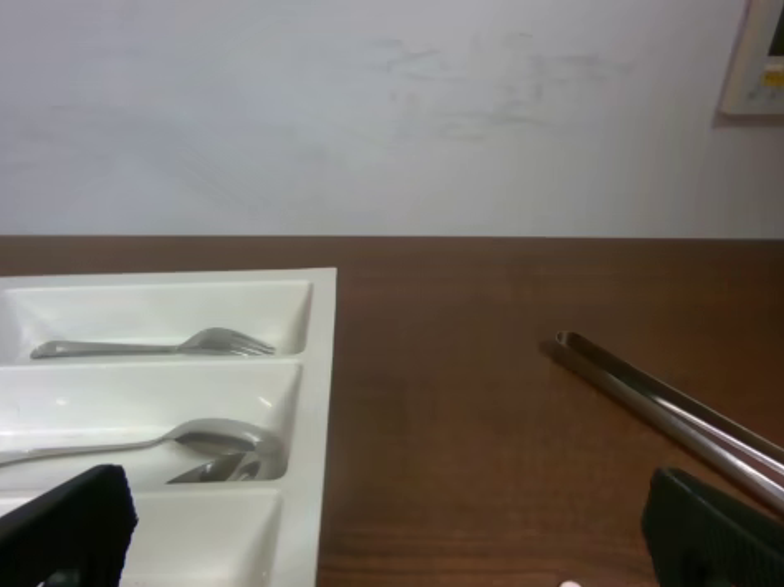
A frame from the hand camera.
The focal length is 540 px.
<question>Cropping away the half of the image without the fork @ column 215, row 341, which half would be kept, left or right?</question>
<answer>left</answer>
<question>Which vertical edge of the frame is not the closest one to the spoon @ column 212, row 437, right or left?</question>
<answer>right</answer>
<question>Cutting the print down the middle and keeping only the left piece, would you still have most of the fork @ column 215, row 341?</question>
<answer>yes</answer>
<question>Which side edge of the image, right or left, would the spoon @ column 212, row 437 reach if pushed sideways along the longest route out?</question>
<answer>right</answer>
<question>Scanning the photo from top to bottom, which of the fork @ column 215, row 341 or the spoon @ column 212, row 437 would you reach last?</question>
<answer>the spoon</answer>
